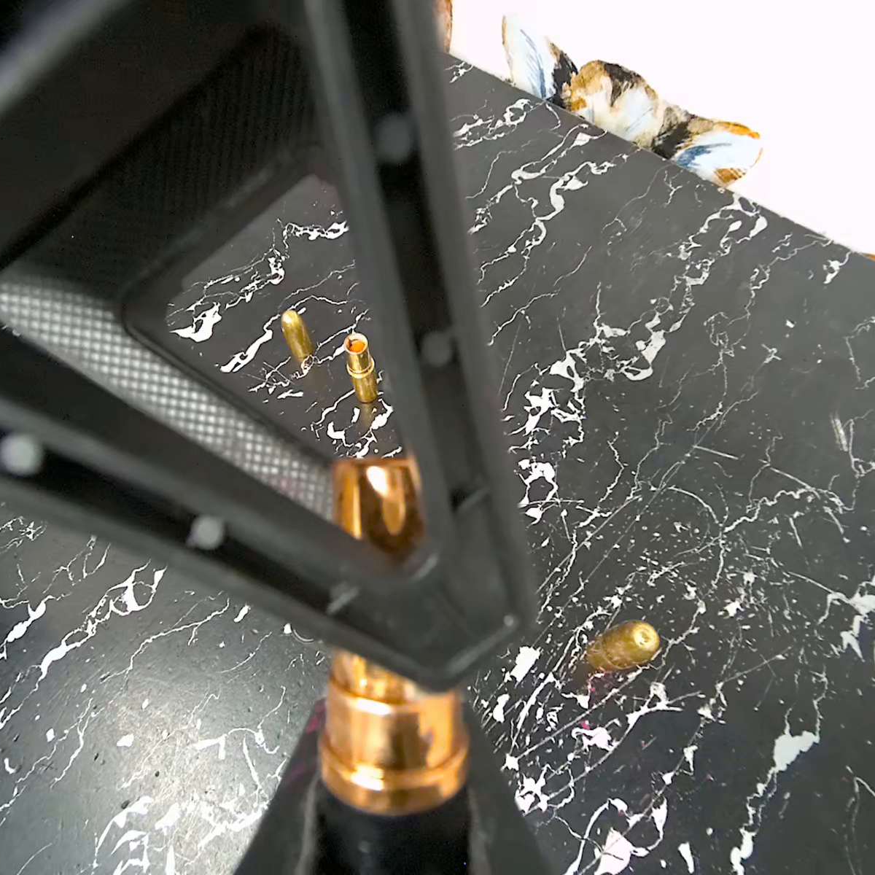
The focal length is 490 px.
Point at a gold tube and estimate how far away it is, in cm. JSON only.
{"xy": [359, 351], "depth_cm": 33.3}
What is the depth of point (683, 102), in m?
0.46
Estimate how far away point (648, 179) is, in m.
0.45
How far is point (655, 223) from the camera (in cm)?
43.0
